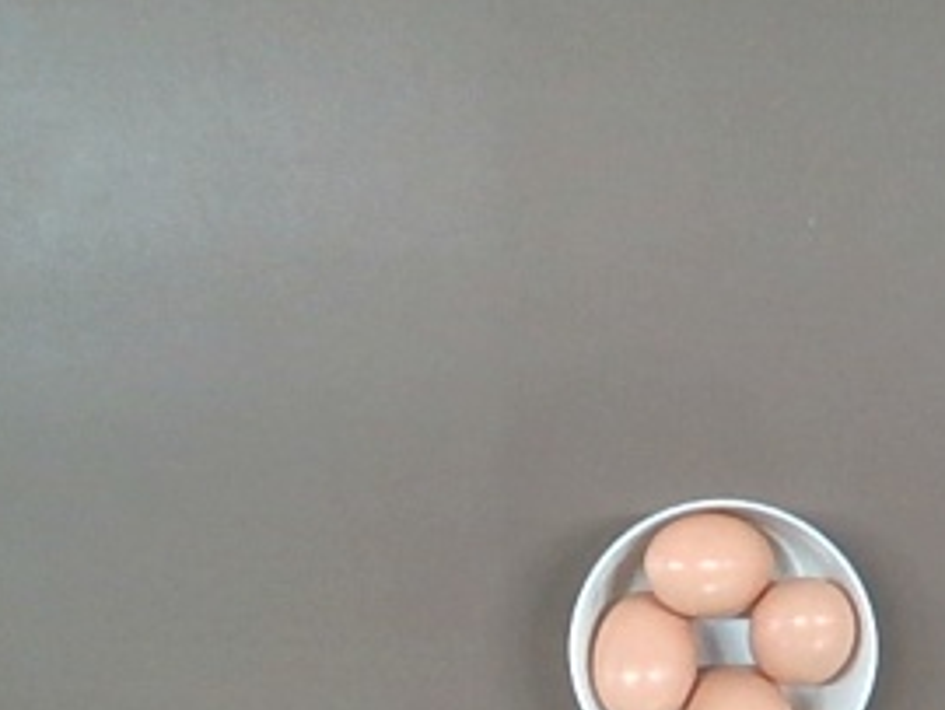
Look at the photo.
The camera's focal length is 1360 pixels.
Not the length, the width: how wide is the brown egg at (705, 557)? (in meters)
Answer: 0.049 metres
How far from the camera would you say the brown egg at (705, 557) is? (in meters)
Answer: 0.518 metres
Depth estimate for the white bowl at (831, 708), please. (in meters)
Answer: 0.539 metres
